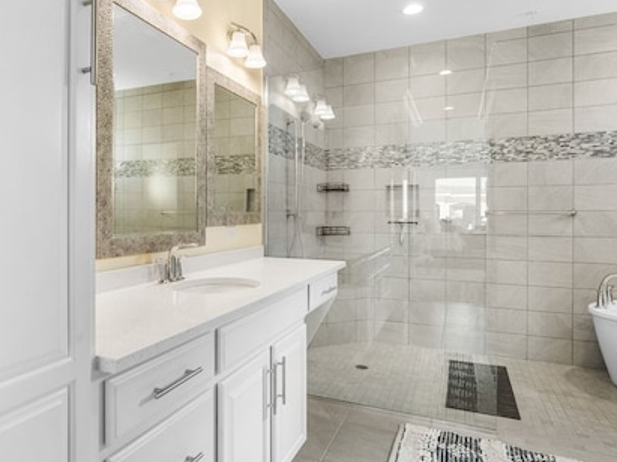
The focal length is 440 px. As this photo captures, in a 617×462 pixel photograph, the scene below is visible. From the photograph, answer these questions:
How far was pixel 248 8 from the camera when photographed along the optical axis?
2.57 meters

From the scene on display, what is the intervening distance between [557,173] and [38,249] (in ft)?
12.3

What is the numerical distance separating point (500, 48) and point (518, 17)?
0.31m

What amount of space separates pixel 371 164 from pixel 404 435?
178cm

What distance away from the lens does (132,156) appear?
5.29 feet

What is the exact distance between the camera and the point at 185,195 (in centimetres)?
196

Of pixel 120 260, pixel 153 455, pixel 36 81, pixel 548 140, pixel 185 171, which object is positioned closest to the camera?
pixel 36 81

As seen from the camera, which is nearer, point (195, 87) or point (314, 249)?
point (195, 87)

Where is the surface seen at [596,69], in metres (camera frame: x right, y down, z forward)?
(2.09, -1.20, 3.53)

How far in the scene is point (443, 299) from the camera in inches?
119

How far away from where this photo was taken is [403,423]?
2577 mm

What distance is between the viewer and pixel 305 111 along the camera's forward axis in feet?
10.6

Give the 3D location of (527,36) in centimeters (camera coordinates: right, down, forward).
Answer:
(166, -151, 361)

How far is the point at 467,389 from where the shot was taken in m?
2.82

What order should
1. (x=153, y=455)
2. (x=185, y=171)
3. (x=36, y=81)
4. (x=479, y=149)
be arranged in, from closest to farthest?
(x=36, y=81) < (x=153, y=455) < (x=185, y=171) < (x=479, y=149)

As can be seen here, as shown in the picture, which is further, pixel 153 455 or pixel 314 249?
pixel 314 249

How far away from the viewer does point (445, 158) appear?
3.00 m

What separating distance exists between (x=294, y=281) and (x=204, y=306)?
56 cm

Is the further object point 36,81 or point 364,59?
point 364,59

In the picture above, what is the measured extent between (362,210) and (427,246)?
51cm

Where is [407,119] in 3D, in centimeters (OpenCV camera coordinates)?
(66, -78, 313)

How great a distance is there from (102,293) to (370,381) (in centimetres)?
194

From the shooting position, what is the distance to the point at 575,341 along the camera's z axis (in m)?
3.62
